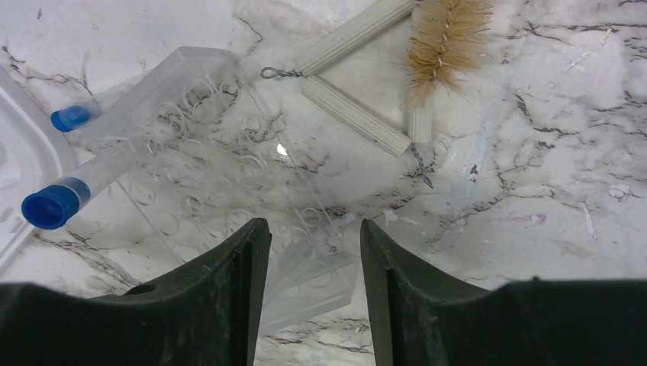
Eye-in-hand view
> What is the position of the white lid relative to the gripper's fingertip point, as x, y, z in centimetres with camera axes x right, y down, z forward?
(-16.5, -3.5, 4.4)
